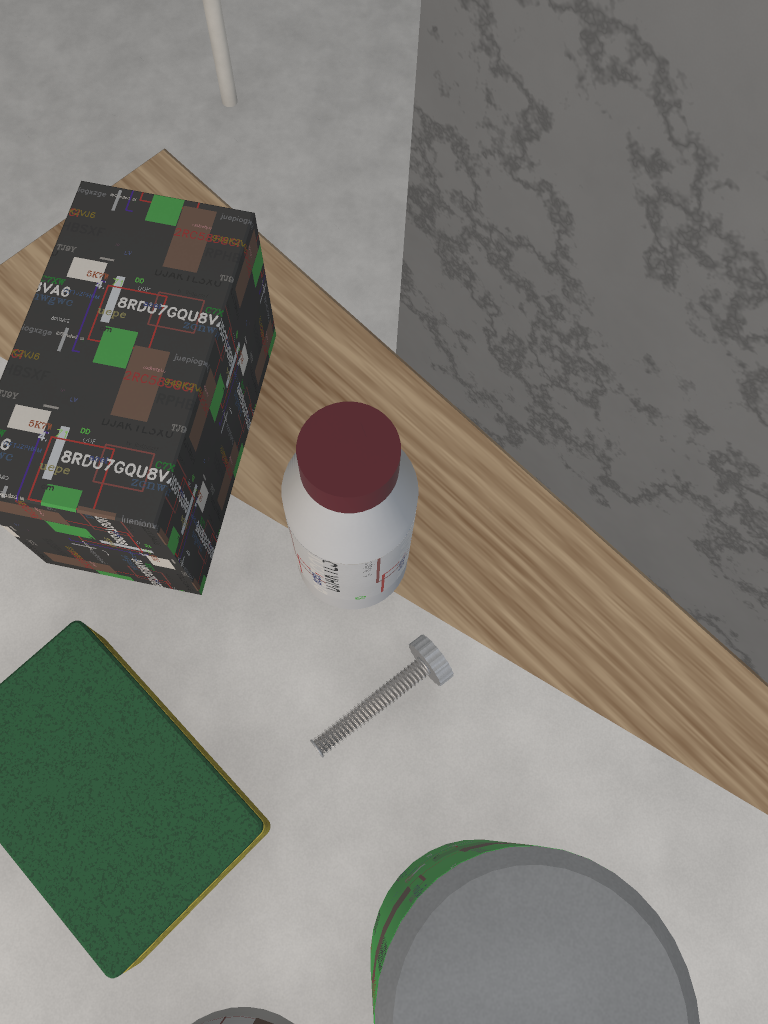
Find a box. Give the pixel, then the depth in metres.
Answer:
(135, 386), 0.275 metres

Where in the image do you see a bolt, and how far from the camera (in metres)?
(390,691), 0.311 metres

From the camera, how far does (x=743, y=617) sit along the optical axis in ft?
2.333

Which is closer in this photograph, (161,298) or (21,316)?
(161,298)

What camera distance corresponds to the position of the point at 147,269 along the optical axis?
0.951 feet

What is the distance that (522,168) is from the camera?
531 millimetres

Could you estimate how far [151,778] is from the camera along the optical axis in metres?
0.282

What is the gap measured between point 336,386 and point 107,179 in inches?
51.63

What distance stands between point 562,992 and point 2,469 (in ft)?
0.691

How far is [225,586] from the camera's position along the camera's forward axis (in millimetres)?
336

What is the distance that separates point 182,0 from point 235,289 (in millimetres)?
1641

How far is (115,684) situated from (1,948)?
9.7cm

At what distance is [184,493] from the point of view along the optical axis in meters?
0.283

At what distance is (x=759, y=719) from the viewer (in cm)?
32.4

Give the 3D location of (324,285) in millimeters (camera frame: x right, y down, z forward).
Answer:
(-98, -374, 1419)

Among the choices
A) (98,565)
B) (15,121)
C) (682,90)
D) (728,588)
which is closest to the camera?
(98,565)

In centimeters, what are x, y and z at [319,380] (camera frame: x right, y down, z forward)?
(-2.8, -5.7, 36.9)

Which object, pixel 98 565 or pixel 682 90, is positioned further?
pixel 682 90

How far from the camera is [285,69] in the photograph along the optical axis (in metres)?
1.577
